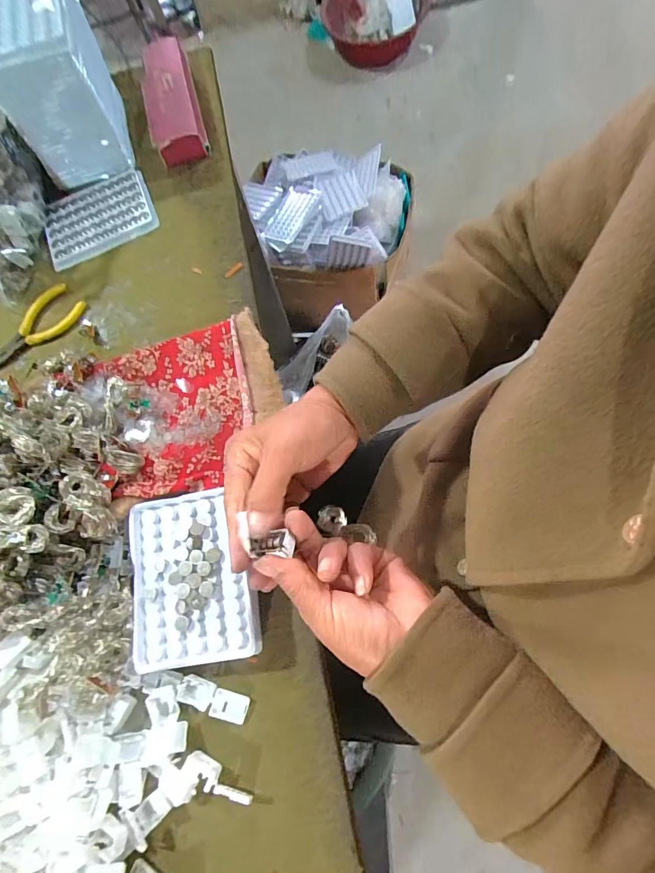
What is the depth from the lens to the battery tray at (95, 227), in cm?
46.7
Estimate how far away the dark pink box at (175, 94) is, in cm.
48.3
